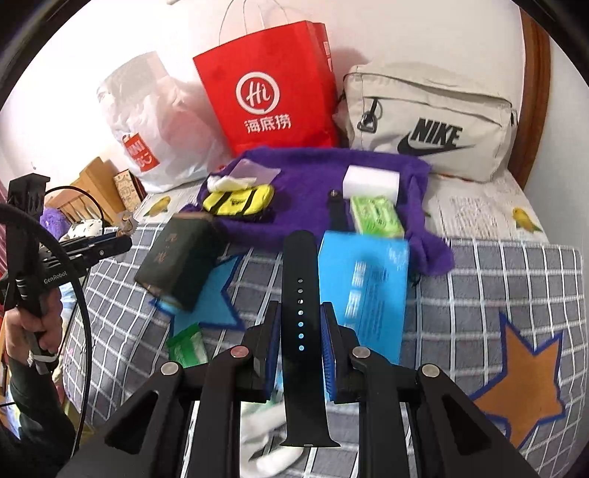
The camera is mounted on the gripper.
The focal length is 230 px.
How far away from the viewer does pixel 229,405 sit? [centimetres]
5.1 centimetres
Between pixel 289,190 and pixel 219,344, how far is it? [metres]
0.258 metres
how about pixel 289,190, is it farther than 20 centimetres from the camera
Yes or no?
Yes
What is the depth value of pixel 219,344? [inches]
9.1 inches
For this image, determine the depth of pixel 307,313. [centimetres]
11.2 centimetres
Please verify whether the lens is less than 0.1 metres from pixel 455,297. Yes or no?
No
